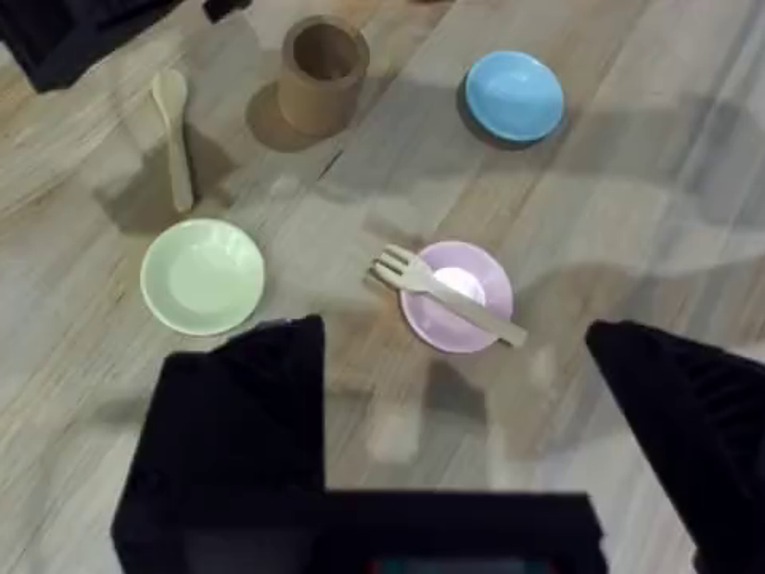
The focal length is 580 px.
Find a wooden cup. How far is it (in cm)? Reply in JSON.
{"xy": [325, 53], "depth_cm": 40.7}
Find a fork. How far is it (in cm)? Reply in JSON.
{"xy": [400, 268], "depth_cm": 39.0}
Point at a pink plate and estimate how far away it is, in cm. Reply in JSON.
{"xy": [467, 270], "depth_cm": 40.7}
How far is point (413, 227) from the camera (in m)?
0.419
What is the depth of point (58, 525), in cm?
33.8
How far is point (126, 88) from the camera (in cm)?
41.9
